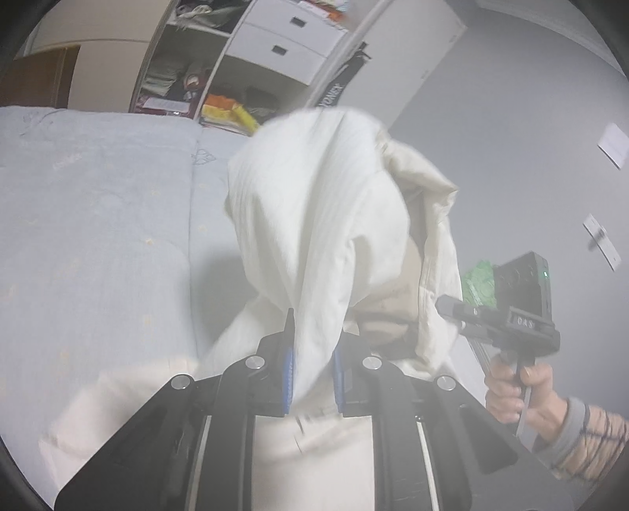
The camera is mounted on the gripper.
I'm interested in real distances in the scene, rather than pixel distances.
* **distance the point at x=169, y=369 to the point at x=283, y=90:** 1701 mm
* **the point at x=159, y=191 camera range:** 325 mm
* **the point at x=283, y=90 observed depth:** 1336 mm
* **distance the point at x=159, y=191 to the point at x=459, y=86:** 2132 mm
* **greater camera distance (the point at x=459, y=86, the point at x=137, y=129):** The point at x=459, y=86
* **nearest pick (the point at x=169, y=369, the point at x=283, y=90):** The point at x=169, y=369
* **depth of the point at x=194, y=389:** 64 mm
